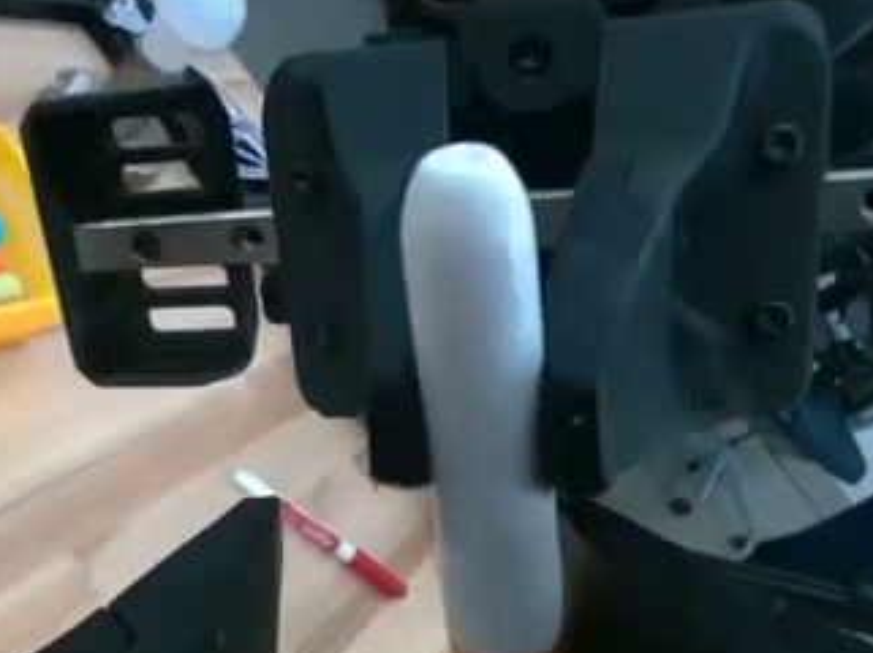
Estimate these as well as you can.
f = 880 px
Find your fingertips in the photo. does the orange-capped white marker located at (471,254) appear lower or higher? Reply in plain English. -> The orange-capped white marker located at (471,254) is higher in the photo.
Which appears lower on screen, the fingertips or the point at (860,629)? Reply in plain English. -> The point at (860,629) is lower in the image.
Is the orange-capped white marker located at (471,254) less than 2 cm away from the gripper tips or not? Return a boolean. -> False
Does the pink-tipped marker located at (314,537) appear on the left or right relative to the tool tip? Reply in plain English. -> For the pink-tipped marker located at (314,537), it's left.
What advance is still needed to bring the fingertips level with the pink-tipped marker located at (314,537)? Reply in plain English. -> It's 38.1 cm.
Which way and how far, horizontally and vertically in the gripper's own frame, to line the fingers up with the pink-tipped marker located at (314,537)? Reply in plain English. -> Move the gripper 2.8 cm left and 21.6 cm down.
